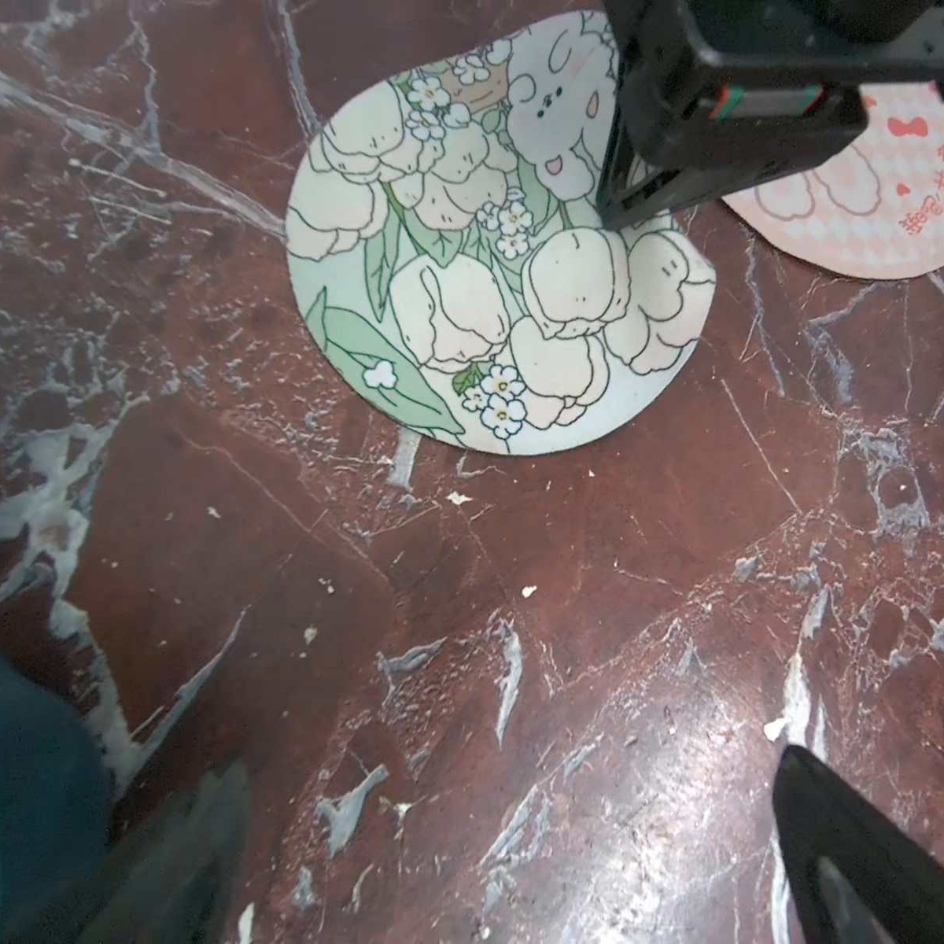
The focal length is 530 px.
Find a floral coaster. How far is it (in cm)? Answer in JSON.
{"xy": [510, 326], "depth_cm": 21.5}
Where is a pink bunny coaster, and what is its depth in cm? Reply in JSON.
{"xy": [883, 214], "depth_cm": 26.3}
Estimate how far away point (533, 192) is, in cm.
23.3
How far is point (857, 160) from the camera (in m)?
0.271
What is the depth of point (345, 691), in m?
0.173
